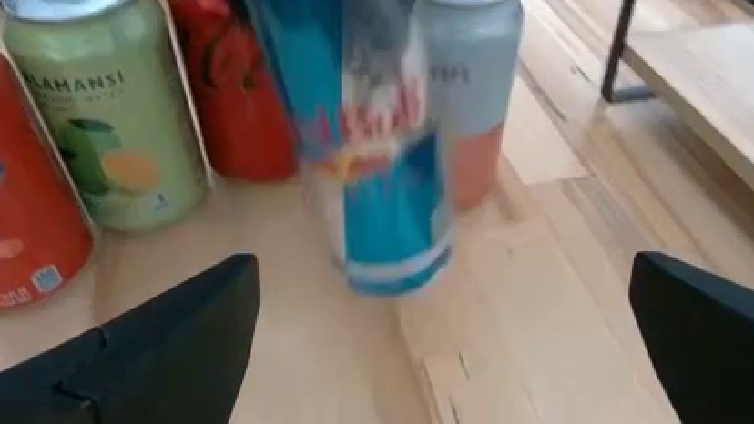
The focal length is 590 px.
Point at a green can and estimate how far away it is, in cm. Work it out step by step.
Location: (112, 88)
Opposite edges: (46, 124), (181, 57)
Apparent size = √((181 - 46)² + (124 - 57)²) = 151 px
Real size ≈ 6.5 cm
Distance = focal length · real size / apparent size = 590 · 6.5 / 151 = 25.4 cm
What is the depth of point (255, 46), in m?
0.274
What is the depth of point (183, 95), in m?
0.288
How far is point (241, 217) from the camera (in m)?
0.320
